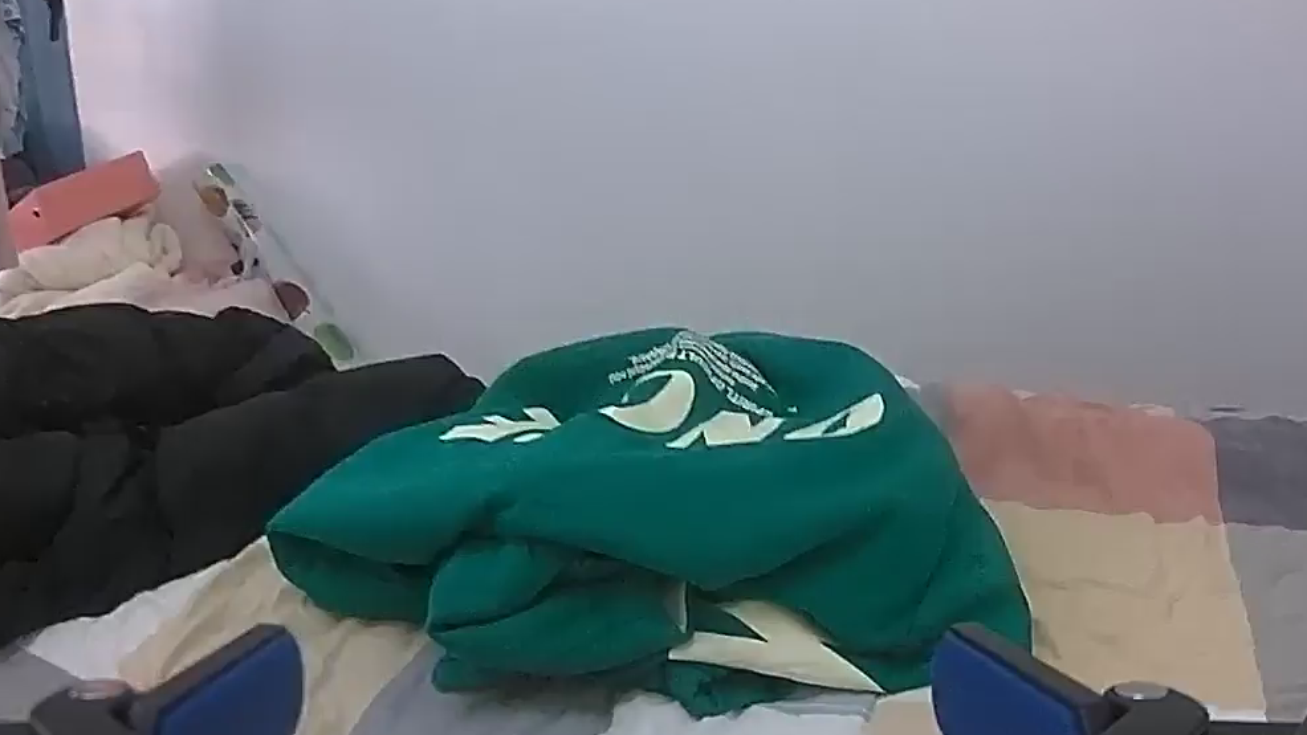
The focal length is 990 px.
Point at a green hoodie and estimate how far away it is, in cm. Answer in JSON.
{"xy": [732, 519], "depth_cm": 56.4}
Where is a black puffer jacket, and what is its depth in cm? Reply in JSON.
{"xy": [69, 460], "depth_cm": 76.0}
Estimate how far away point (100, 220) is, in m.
1.97
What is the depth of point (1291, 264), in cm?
156.3
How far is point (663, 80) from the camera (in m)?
1.82
